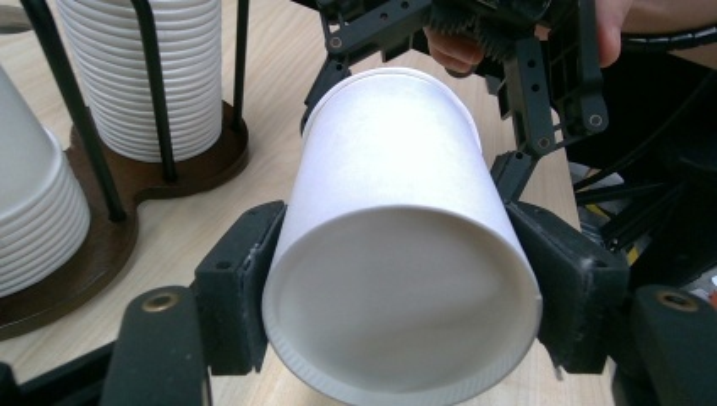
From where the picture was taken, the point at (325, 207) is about 2.7 inches away.
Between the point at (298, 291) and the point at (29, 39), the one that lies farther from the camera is the point at (29, 39).
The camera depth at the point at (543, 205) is 12.9 inches.
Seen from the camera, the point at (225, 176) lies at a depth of 9.6 inches.
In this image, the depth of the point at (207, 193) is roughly 9.3 inches.
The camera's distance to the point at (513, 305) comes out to 2.8 inches.
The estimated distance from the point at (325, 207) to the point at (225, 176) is 7.6 inches.
